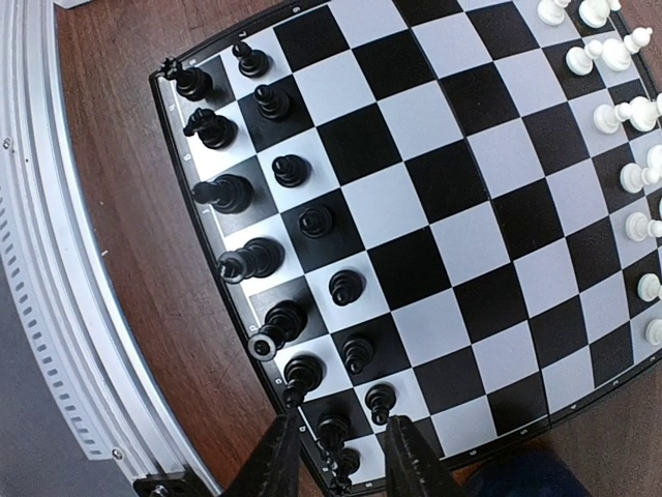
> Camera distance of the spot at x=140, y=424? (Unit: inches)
8.1 inches.
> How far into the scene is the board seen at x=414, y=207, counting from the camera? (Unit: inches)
6.2 inches.
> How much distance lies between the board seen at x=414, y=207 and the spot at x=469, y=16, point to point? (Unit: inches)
4.2 inches.
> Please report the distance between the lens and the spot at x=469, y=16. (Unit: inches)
5.7 inches.
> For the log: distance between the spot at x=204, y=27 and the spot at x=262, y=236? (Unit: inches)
5.5 inches.
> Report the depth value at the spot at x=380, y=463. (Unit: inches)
6.7 inches.
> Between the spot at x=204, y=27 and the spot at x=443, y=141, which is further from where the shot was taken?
The spot at x=204, y=27.
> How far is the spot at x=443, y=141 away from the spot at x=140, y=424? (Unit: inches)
10.6 inches.
